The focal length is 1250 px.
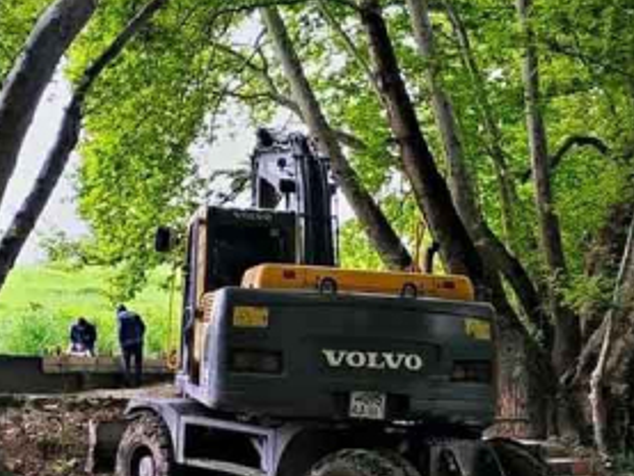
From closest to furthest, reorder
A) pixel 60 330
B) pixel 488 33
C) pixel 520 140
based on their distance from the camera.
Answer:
pixel 488 33 → pixel 520 140 → pixel 60 330

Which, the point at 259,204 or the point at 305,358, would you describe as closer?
the point at 305,358

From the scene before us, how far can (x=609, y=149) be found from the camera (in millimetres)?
21141

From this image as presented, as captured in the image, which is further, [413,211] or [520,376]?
[413,211]

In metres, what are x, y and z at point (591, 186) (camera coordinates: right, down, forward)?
(4.50, -0.85, 20.50)

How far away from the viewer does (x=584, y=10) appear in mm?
14892

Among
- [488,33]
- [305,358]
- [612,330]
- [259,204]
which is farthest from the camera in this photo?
[488,33]

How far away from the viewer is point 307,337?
34.4ft

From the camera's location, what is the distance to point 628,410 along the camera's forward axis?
15850 mm

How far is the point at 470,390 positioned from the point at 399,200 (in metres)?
13.8

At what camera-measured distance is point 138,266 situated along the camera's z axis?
23.4 m

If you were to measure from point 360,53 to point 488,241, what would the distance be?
4739mm

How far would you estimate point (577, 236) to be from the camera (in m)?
22.8

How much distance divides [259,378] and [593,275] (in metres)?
8.08

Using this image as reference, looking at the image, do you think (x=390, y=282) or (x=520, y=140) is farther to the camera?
(x=520, y=140)

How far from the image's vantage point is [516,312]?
59.4ft

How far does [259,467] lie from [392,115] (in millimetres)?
7279

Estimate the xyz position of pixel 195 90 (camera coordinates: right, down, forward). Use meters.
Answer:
(-1.92, -2.34, 19.68)

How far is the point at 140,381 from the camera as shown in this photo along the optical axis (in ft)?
80.9

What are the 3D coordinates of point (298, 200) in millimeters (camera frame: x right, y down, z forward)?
(-182, -377, 12401)

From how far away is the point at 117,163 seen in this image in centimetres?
1995

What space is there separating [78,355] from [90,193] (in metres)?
5.32

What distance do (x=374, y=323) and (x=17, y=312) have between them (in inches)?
981
